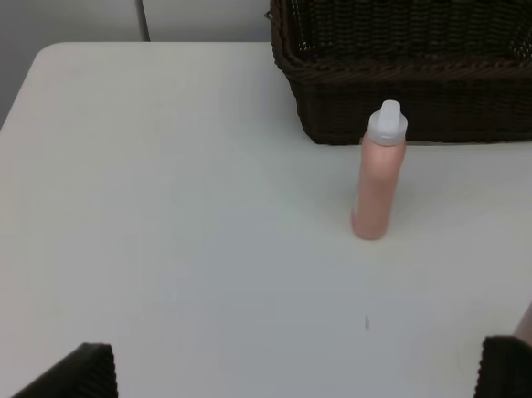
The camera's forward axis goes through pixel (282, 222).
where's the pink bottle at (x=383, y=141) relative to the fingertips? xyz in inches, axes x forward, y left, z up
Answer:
(10.6, -2.7, 3.4)
